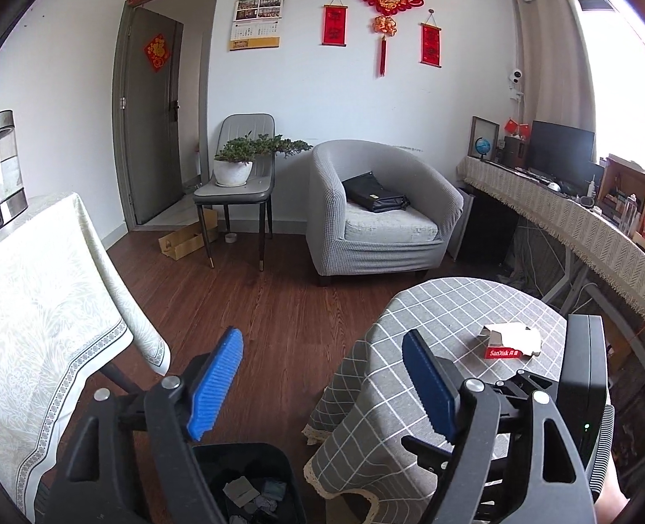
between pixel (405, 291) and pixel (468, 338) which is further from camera pixel (405, 291)
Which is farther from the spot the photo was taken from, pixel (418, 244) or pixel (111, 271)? pixel (418, 244)
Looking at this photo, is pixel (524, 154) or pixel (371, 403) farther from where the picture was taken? pixel (524, 154)
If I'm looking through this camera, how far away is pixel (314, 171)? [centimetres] 110.9
